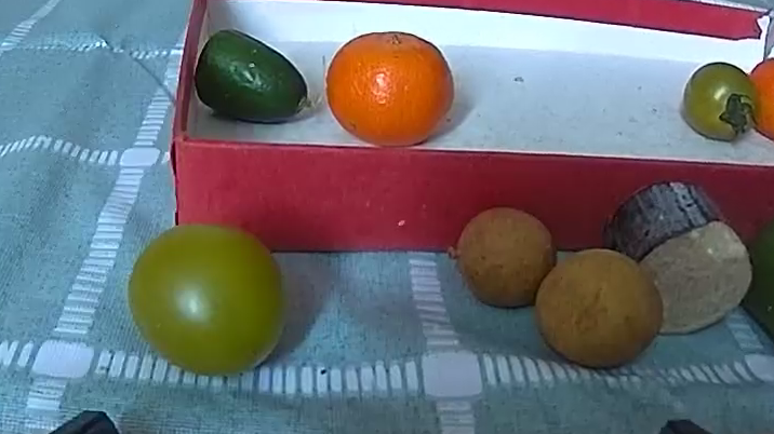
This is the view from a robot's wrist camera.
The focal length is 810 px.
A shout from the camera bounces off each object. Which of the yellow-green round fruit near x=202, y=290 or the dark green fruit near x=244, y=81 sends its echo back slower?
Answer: the dark green fruit
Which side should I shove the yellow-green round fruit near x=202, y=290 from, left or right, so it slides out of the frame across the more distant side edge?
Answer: left
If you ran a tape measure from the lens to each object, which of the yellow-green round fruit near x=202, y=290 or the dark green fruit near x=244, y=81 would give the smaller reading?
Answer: the yellow-green round fruit
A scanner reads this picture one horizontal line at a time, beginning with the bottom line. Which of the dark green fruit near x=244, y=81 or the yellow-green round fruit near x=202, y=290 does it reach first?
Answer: the yellow-green round fruit
